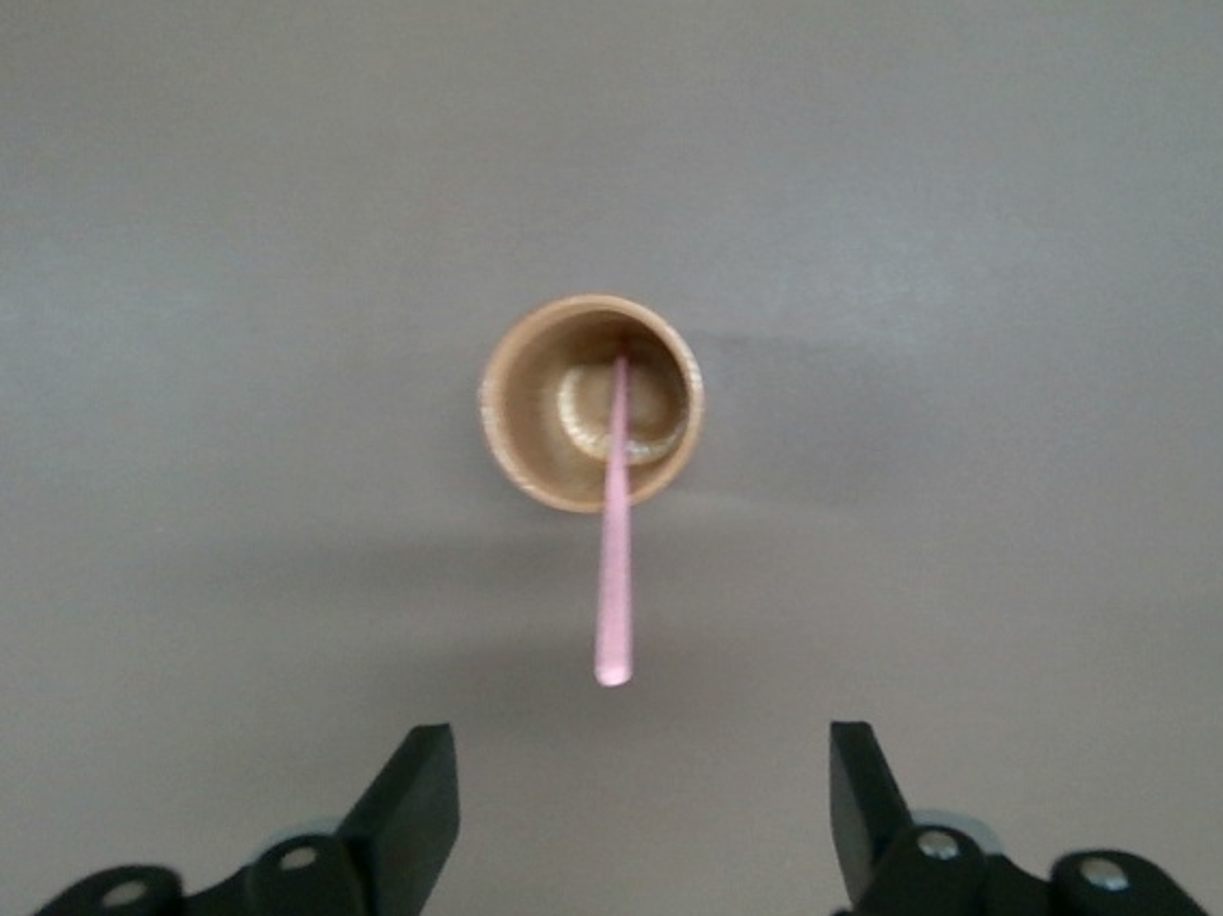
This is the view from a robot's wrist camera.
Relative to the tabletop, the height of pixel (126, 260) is 0 inches.
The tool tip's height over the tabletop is 11 inches.
